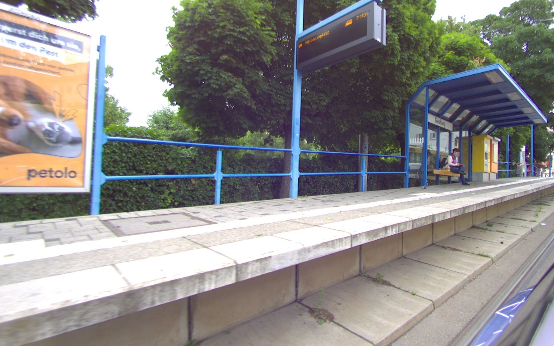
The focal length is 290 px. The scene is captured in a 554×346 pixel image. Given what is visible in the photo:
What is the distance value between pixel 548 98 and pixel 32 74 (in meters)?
30.7

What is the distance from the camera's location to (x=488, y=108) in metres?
11.3

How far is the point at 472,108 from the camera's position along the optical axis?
11.4 metres

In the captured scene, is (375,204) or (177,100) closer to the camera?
(375,204)

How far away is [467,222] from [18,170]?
8.05m

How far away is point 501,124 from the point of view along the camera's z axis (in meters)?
13.9

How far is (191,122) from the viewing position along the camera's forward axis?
6.55 meters

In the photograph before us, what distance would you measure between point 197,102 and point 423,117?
7.84m

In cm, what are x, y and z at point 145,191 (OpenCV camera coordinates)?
(-291, 39, 632)

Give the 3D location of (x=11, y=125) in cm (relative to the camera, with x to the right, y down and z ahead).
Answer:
(-272, -47, 291)

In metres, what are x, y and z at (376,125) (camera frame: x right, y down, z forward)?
(3.13, -1.43, 9.08)

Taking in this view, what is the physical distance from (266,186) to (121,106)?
80.7 ft

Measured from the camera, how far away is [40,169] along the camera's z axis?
10.1ft

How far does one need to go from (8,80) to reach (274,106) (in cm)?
534

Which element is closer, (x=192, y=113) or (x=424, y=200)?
(x=424, y=200)

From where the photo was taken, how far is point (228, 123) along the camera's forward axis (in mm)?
7745

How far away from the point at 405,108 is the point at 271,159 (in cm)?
474

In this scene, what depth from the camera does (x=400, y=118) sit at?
9380mm

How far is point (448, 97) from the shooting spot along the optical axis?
393 inches

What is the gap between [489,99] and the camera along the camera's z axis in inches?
403

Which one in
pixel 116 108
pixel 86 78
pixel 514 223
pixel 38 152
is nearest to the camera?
pixel 38 152

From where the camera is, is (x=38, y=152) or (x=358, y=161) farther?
(x=358, y=161)

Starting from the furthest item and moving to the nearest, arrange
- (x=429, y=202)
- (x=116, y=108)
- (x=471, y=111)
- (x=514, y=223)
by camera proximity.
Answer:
(x=116, y=108)
(x=471, y=111)
(x=514, y=223)
(x=429, y=202)
